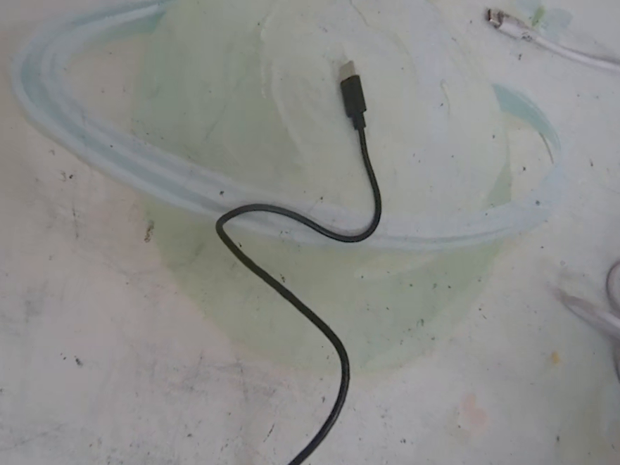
Input: From the camera, how far is the spot at pixel (245,424), in inches? Round it.
Output: 8 inches
Input: Can you tell how far the spot at pixel (96,374) is from the camera, in inches? Round it.
Output: 7 inches
Input: Which sits in front relative to the camera, the spot at pixel (79,169) or the spot at pixel (426,217)?
Output: the spot at pixel (79,169)
Input: The spot at pixel (184,363) — depth, in inches? Round it.
Output: 7 inches
Input: What depth would a depth sensor at the camera report for the spot at pixel (590,56), in inches? Round it.
Output: 12 inches
Input: Give the depth of the spot at pixel (453,205) relative to the camera. Use inches. Round it.
Output: 10 inches
